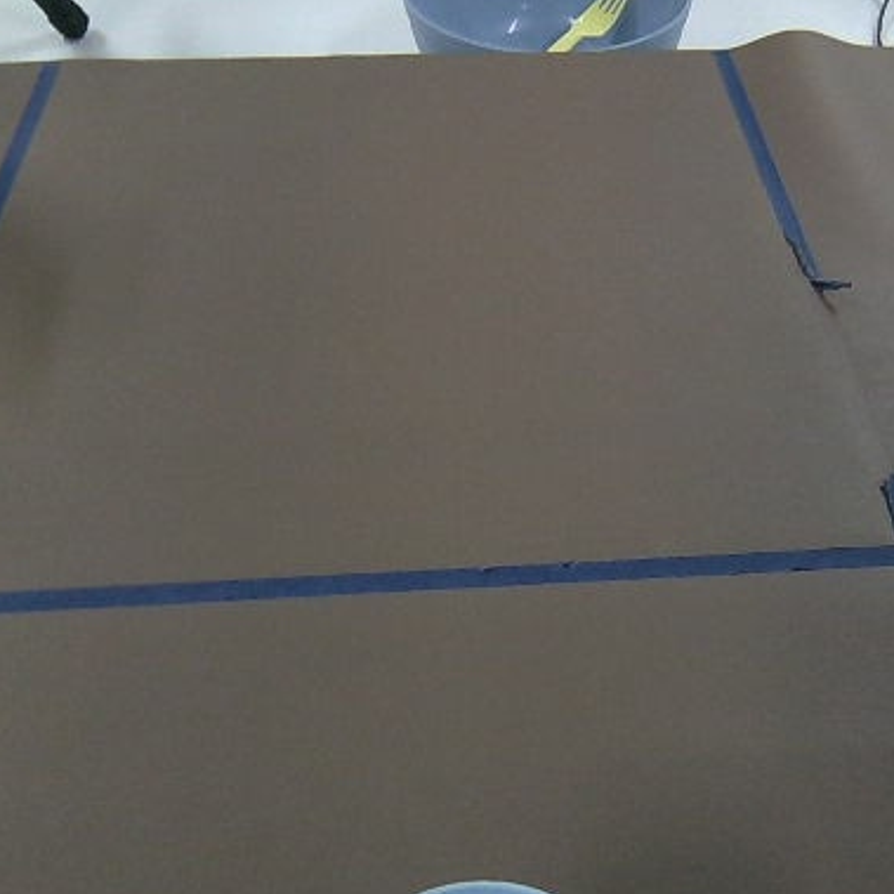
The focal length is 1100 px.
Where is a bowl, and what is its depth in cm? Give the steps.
Position in the image: (472, 3)
Opposite edges: (404, 4), (689, 4)
Size in pixels = 689 - 404 = 285 px
Real size ≈ 19.3 cm
Distance from the camera = focal length * real size / size in pixels = 1100 * 19.3 / 285 = 74.5 cm
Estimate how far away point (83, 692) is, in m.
0.38
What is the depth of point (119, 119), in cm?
60.5
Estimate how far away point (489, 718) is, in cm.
37.4
